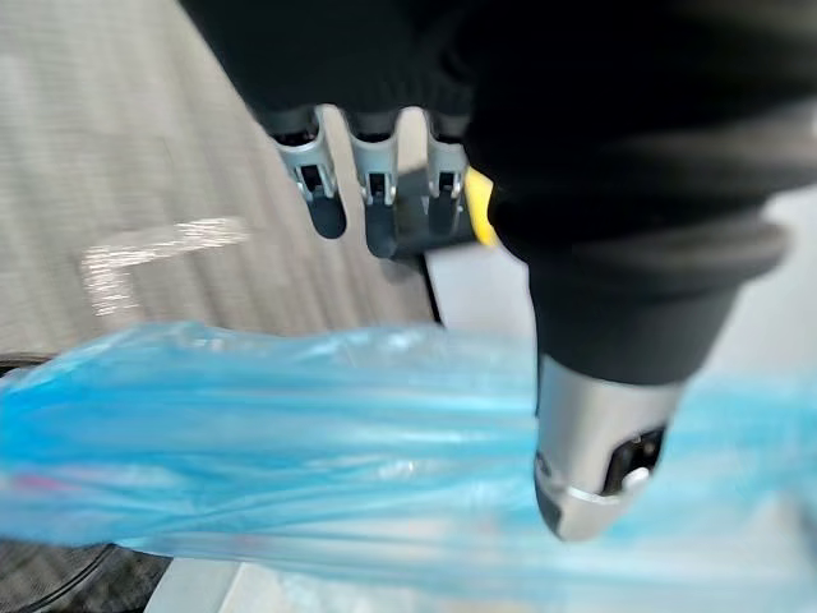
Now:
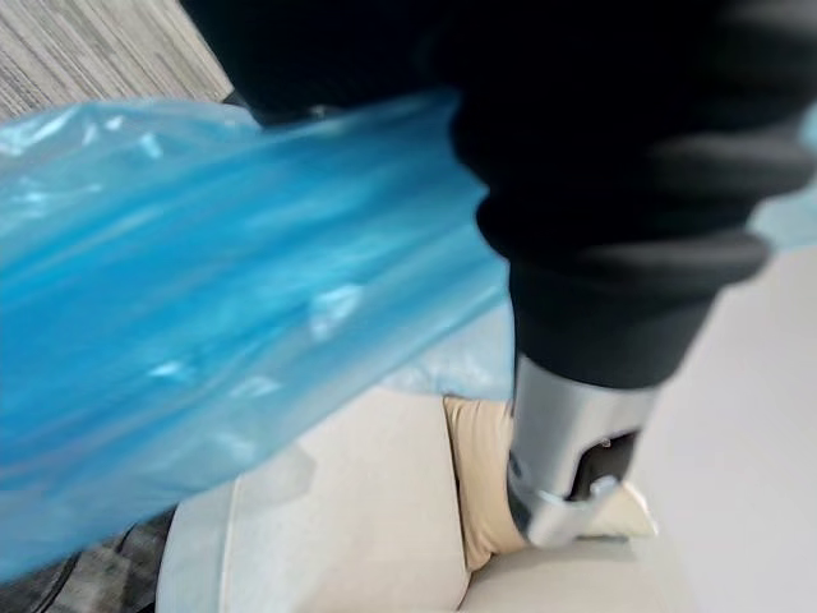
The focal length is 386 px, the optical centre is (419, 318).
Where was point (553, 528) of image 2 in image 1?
on the gripper
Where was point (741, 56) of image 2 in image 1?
on the gripper
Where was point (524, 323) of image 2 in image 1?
on the gripper
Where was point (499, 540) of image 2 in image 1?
out of view
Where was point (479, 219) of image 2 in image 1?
on the gripper
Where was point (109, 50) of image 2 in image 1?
hidden
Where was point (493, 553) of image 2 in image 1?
out of view
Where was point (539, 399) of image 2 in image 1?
on the gripper
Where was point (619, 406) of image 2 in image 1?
on the gripper
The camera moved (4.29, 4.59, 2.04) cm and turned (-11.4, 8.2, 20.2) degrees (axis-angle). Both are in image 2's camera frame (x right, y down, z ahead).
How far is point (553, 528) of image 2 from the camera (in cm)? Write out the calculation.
In image 1: it moves with the camera, so can't triangulate
Depth: about 10.6 cm
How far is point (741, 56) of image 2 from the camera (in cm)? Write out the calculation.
In image 1: it moves with the camera, so can't triangulate
Depth: about 4.2 cm
